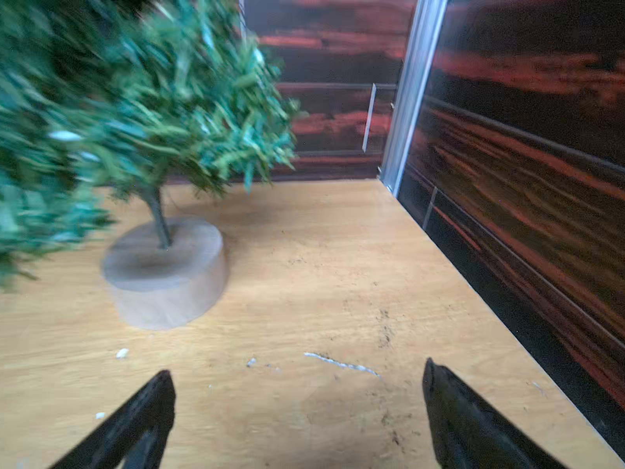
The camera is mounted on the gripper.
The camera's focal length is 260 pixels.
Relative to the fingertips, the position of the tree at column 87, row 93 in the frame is higher.
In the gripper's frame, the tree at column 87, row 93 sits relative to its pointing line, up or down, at 8.7 centimetres up.
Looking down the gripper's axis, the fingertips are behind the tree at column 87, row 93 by 8.4 centimetres.
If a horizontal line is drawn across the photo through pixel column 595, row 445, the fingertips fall above it.
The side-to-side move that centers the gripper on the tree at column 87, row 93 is 10.7 centimetres to the left.
